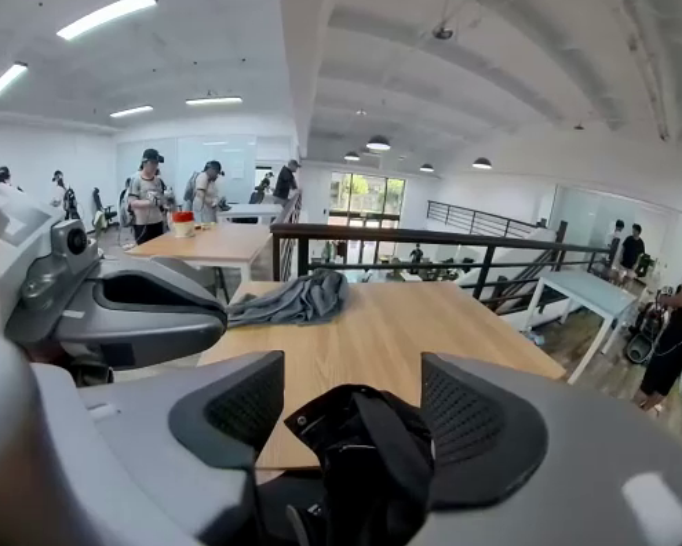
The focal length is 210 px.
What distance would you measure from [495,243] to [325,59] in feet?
14.049

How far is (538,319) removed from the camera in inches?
77.77

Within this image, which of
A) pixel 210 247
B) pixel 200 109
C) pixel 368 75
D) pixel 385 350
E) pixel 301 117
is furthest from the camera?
pixel 200 109

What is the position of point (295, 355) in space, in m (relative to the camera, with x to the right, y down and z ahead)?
(-0.144, 0.261, 0.646)

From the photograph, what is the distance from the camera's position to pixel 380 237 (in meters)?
1.230

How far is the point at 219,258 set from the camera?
1256 mm

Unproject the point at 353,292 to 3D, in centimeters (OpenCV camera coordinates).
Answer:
(6.2, 10.2, 105.2)

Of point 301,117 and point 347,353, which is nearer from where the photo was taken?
point 347,353

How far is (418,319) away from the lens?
879 millimetres

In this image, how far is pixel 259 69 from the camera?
10.043ft

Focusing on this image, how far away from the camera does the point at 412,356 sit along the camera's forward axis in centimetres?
67.4

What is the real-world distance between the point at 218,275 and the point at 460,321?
1646 millimetres

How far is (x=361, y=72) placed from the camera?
3.145 m

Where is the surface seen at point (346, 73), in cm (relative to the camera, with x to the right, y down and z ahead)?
(7.5, -410.7, 322.4)

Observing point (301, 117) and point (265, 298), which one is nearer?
point (265, 298)

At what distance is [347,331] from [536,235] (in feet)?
16.468

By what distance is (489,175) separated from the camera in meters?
5.727

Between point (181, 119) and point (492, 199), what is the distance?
9728 mm

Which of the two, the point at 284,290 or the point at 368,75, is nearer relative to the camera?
the point at 284,290

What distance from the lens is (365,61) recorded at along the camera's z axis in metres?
2.774

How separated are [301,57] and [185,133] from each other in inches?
210.34

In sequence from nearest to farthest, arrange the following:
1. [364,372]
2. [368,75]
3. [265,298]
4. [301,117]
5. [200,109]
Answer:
[364,372] → [265,298] → [301,117] → [368,75] → [200,109]

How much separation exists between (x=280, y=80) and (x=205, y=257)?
484.7 centimetres
